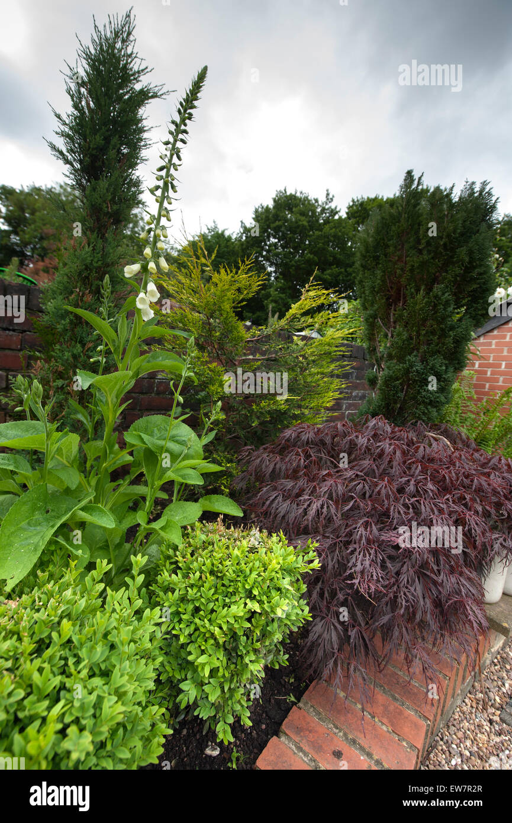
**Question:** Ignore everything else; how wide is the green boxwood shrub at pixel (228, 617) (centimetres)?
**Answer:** 26.2

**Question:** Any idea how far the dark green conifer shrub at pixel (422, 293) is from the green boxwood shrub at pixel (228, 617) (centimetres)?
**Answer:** 146.9

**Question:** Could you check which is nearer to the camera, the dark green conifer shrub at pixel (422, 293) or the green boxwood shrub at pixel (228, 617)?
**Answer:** green boxwood shrub

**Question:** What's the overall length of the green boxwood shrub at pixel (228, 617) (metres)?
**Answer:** 0.368

